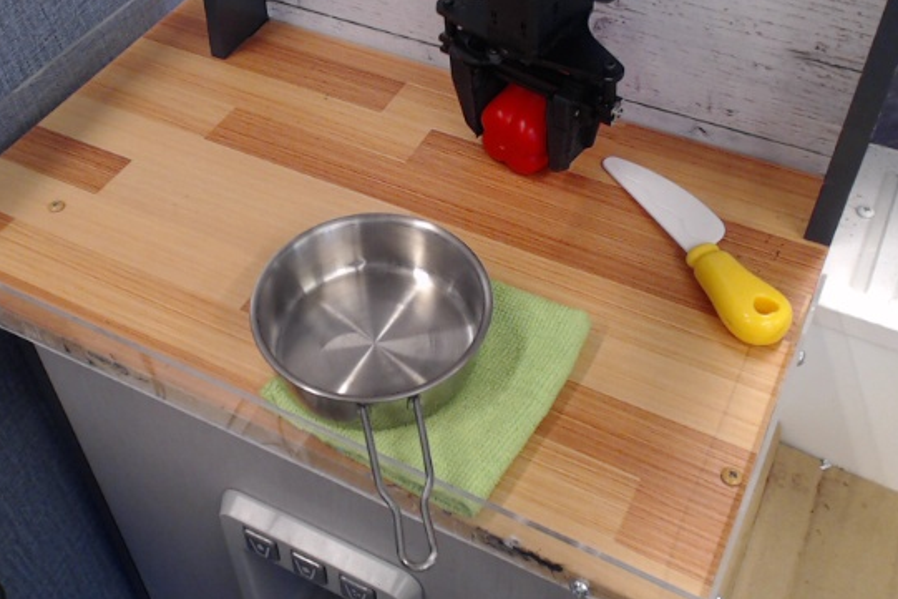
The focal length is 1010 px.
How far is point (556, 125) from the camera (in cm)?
46.6
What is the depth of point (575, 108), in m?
0.45
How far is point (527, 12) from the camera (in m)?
0.44
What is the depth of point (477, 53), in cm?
48.8
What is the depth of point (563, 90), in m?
0.46
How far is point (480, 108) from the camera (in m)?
0.51
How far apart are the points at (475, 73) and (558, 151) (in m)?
0.06
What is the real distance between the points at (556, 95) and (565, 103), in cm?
0.9
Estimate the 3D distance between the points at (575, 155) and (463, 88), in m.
0.07
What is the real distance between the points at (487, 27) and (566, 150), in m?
0.07
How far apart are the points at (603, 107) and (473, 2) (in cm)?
8.5
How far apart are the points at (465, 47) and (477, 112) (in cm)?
3.7
